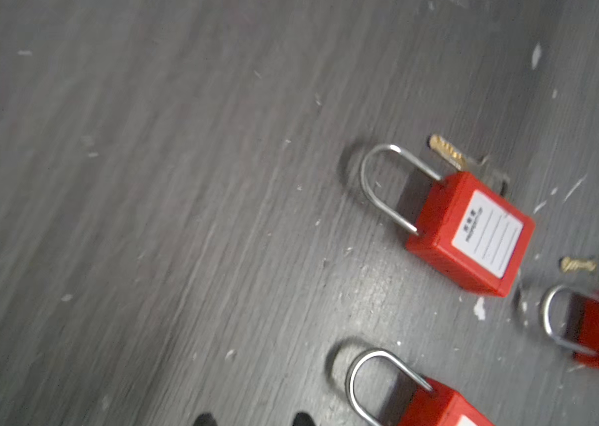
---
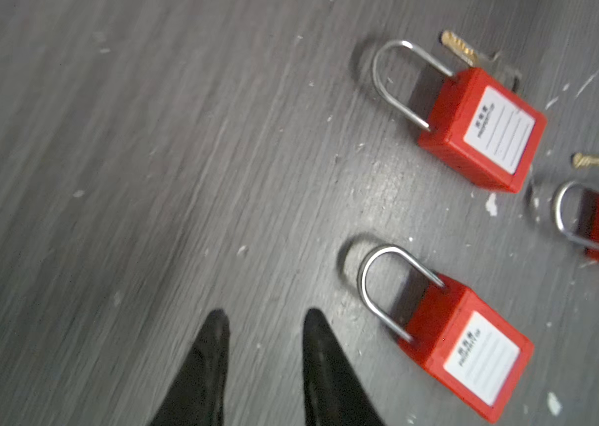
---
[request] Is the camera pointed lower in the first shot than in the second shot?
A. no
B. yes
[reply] A
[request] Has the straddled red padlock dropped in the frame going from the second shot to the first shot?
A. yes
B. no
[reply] A
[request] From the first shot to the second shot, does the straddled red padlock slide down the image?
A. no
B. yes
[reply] A
